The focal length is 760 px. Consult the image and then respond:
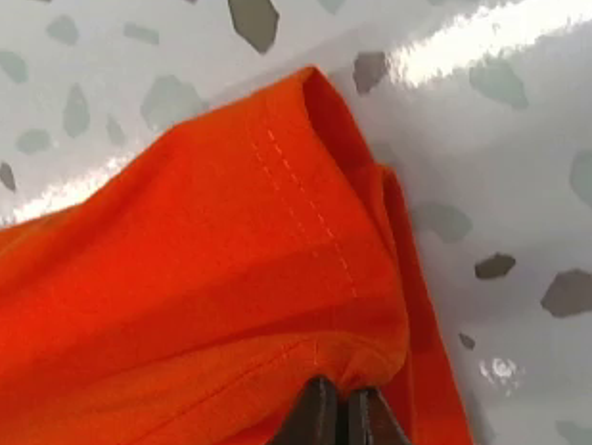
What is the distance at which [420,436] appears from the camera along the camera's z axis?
7.59 inches

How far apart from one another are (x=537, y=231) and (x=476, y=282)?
20mm

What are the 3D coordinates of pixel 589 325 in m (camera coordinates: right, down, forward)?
(0.073, 0.025, 0.182)

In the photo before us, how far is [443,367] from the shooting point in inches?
7.56

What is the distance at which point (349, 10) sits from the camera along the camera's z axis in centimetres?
19.1

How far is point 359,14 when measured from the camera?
19.0 centimetres

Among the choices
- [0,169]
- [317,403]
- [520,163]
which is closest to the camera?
[317,403]

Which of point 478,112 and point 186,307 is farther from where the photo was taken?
point 186,307

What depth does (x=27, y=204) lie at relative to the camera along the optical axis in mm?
232

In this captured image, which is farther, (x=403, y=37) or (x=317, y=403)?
(x=403, y=37)

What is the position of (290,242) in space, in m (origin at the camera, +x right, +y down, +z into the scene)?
(-0.001, 0.005, 0.192)

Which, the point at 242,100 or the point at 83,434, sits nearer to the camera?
the point at 242,100

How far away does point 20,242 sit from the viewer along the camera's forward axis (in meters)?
0.219

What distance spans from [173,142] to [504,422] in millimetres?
114

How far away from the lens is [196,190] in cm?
20.0

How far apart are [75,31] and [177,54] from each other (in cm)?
3.1

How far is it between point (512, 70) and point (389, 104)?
31 millimetres

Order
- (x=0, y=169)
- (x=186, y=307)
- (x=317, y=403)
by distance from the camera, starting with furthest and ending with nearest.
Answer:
(x=0, y=169), (x=186, y=307), (x=317, y=403)

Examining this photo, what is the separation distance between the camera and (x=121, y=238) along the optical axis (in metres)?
0.209

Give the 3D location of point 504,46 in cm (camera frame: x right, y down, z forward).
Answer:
(4.9, -4.1, 18.0)

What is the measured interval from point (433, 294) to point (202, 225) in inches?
2.48

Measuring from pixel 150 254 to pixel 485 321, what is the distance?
9.1 centimetres

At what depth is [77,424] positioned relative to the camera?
218 millimetres
